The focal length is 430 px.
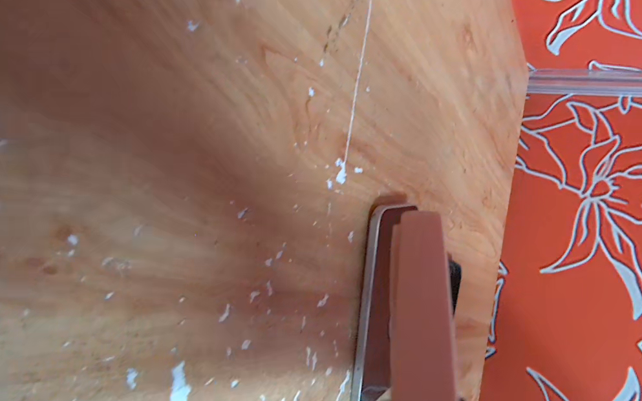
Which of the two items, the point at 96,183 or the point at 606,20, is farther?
the point at 606,20

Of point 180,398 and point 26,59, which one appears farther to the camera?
point 180,398

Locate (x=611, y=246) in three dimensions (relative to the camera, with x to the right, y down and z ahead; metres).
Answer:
(0.521, 0.078, 0.697)

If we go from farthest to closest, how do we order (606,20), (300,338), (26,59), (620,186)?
(620,186) → (606,20) → (300,338) → (26,59)

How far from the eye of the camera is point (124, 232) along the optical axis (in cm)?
17.6

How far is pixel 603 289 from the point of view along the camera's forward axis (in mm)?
691

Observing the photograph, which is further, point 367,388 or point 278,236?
point 367,388

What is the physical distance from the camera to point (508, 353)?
75.8cm

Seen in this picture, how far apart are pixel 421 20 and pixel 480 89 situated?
0.202 meters

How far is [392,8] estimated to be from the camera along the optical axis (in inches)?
12.29

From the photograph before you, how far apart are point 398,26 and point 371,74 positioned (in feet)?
0.172

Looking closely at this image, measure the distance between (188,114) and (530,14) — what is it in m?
0.666

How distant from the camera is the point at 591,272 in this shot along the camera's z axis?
27.78 inches

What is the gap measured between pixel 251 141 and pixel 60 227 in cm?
8.5

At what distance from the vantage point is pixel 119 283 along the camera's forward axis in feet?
0.583

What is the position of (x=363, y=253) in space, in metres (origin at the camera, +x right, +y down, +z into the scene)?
(0.034, 0.036, 0.322)

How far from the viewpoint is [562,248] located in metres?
0.741

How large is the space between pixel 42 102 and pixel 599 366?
2.675ft

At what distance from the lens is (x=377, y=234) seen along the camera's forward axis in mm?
316

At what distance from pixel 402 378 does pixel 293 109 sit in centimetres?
18.7

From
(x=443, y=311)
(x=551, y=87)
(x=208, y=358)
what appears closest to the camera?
(x=443, y=311)

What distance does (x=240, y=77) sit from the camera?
0.683 feet

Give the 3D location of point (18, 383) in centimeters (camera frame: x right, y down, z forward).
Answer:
(-8.9, 5.2, 15.7)
